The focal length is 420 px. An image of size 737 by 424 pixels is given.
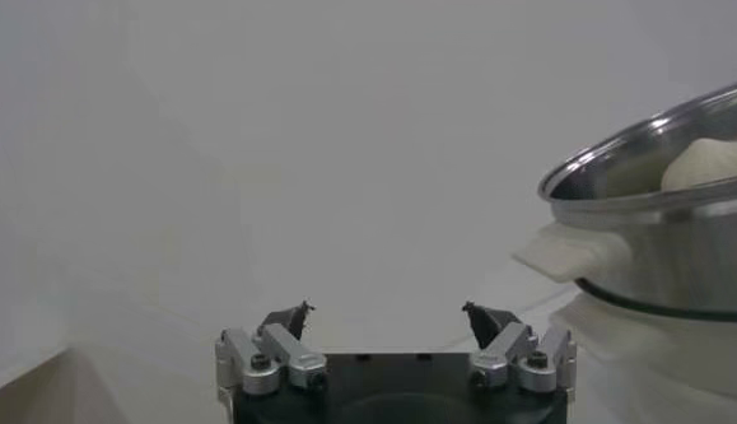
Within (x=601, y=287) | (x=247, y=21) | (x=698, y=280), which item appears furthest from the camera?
(x=247, y=21)

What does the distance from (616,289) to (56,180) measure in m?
0.676

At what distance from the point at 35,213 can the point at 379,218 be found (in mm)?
487

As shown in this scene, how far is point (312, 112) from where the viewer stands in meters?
0.576

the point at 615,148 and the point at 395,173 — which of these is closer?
the point at 615,148

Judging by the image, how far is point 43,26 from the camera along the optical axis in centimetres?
55.2

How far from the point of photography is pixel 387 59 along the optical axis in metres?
0.571

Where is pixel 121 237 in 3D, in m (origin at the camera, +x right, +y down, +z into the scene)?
(-0.350, 0.036, 0.587)

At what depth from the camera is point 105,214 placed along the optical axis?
58.2cm

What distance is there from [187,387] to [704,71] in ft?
2.858

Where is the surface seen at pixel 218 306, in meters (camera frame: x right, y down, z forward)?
(-0.218, 0.136, 0.603)

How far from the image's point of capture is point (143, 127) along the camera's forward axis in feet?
1.874

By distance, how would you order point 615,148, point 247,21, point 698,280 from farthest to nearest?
point 247,21 → point 615,148 → point 698,280

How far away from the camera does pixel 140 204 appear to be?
0.582 meters

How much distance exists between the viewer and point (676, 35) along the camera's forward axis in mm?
580

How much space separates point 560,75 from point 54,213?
2.411ft

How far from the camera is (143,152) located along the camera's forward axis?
575 mm

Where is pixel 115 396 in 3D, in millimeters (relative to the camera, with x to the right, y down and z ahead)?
(-378, 275, 613)

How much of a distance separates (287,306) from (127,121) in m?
0.338

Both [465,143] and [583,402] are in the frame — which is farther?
[465,143]

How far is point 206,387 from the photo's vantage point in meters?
0.615

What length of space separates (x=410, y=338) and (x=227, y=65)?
0.465m

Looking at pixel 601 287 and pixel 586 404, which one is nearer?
pixel 601 287
